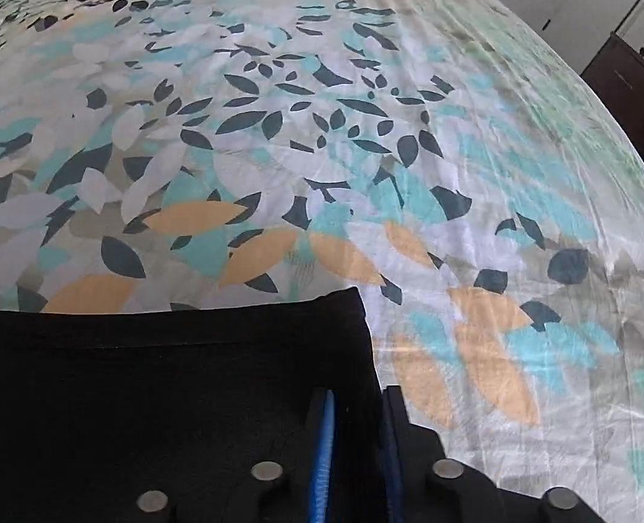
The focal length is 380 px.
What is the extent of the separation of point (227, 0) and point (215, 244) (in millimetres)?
304

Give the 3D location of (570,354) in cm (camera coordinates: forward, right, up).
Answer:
(16.2, 12.9, -4.6)

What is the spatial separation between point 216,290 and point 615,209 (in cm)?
31.6

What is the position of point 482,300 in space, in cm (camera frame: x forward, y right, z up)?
(16.7, 7.6, -1.7)

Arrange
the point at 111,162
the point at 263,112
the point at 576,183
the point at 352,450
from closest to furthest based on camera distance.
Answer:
1. the point at 352,450
2. the point at 111,162
3. the point at 263,112
4. the point at 576,183

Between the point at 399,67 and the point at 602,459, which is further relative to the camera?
the point at 399,67

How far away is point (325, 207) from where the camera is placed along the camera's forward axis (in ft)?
0.580

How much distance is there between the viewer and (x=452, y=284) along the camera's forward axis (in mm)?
168

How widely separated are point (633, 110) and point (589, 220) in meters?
1.341

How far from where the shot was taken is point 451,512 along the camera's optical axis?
0.058 metres

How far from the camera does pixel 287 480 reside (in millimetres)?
69

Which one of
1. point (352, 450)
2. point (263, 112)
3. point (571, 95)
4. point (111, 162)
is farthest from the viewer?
point (571, 95)

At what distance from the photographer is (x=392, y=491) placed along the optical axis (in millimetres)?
68

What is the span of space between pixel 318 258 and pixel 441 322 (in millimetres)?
60

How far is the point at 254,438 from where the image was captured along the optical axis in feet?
0.374

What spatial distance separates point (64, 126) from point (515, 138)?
0.314 m

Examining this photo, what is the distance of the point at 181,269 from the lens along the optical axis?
14.5 cm

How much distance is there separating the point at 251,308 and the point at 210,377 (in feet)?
0.098

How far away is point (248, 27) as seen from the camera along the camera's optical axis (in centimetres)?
27.1

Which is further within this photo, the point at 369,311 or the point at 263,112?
the point at 263,112

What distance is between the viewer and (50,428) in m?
0.096

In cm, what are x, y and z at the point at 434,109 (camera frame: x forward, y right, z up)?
(24.9, 7.8, 11.3)

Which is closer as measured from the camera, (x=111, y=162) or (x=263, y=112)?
(x=111, y=162)
